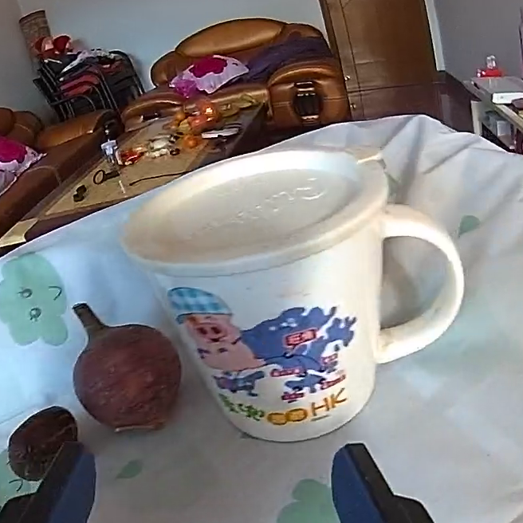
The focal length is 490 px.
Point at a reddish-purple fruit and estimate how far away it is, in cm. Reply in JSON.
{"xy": [127, 372], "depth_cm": 20.8}
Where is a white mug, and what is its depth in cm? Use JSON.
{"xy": [260, 253], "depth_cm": 13.9}
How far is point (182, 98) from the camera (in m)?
3.10
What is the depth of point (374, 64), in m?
3.54
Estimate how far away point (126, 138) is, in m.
2.17
